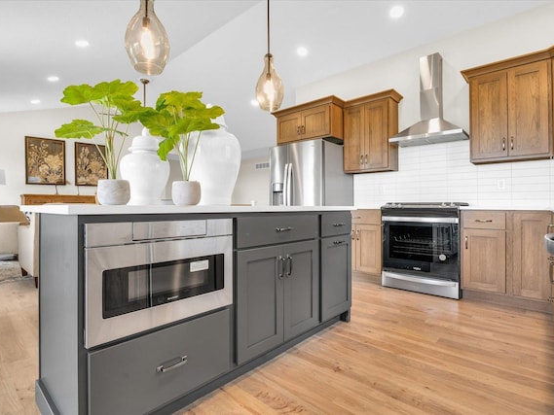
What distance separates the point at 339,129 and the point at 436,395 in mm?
3304

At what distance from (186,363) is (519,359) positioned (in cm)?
192

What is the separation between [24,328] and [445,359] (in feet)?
9.64

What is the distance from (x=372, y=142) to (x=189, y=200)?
311 centimetres

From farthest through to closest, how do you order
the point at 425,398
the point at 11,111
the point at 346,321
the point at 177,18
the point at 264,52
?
1. the point at 11,111
2. the point at 264,52
3. the point at 177,18
4. the point at 346,321
5. the point at 425,398

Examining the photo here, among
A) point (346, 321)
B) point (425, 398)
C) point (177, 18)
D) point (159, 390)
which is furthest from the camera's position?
point (177, 18)

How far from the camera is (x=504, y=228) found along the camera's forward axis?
2.86m

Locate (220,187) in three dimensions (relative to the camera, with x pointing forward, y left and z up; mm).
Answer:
(1730, 306, 111)

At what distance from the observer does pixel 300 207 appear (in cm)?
197

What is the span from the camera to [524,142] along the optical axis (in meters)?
2.87

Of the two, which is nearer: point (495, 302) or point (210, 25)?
point (495, 302)

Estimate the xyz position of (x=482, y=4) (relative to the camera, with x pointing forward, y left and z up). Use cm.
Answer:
(313, -204, 202)

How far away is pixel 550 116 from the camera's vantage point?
9.00ft

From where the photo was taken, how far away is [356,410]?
1425mm

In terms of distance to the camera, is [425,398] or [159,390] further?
[425,398]

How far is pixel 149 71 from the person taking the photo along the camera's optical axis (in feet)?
7.46

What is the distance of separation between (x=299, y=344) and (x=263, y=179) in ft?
22.3

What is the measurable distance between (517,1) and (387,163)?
194cm

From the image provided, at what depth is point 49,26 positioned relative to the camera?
3.43 m

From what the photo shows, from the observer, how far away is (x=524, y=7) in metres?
3.09

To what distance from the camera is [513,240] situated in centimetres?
282

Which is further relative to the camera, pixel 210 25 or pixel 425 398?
pixel 210 25

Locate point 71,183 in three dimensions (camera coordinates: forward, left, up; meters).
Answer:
(7.24, 4.63, 0.55)
